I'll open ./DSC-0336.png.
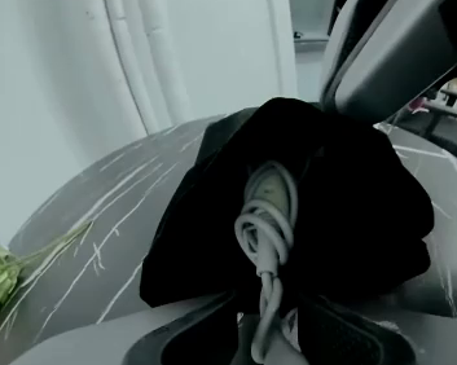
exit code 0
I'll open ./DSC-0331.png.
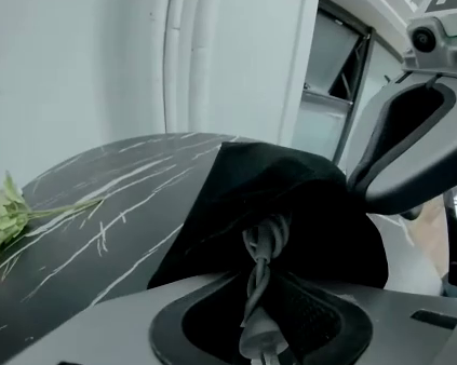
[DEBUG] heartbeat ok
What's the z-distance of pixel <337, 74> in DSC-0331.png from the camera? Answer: 1.327 m
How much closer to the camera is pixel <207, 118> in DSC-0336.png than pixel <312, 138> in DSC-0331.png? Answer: 0.939 m
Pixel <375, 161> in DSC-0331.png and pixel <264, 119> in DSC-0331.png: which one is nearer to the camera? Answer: pixel <375, 161> in DSC-0331.png
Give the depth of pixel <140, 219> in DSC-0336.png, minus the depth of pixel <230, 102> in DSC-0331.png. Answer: -0.623 m
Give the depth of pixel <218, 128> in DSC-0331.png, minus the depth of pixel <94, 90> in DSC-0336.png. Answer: 0.253 m
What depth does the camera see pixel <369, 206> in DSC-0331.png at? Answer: 0.064 m
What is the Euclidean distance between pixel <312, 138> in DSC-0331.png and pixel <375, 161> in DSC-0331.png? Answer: 1.665 m
